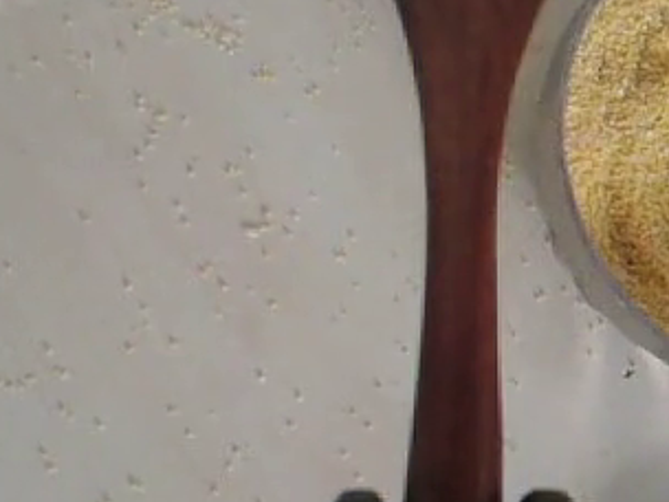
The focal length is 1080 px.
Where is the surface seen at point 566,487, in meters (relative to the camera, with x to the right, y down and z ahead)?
(0.075, 0.077, 0.346)

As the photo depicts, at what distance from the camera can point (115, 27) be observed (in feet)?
1.11

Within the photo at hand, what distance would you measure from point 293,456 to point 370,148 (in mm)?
100

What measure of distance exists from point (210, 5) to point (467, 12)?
0.22 m

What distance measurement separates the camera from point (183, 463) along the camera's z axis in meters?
0.33

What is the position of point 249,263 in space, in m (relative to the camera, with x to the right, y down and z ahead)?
(-0.026, 0.004, 0.336)

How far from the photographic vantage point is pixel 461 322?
11.0 centimetres

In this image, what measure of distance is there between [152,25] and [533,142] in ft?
0.41

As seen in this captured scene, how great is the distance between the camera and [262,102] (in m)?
0.34

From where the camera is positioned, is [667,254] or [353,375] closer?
[667,254]

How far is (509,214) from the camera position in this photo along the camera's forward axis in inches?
13.93

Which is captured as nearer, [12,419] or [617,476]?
[12,419]

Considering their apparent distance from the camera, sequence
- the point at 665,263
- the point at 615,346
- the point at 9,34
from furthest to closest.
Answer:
the point at 615,346, the point at 9,34, the point at 665,263

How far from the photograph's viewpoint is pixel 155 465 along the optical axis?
324 mm

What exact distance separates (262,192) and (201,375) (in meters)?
0.06

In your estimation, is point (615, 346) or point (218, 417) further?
point (615, 346)

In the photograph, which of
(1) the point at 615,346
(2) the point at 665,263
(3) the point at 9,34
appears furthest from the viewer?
(1) the point at 615,346

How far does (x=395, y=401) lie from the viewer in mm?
339

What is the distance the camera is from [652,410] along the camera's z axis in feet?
1.16

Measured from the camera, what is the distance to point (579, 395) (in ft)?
1.15

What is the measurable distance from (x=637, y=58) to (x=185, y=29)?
5.38 inches

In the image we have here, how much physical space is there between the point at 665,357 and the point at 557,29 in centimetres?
12.6

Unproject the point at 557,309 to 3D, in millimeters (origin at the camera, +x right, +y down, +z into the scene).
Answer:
(74, 19, 353)
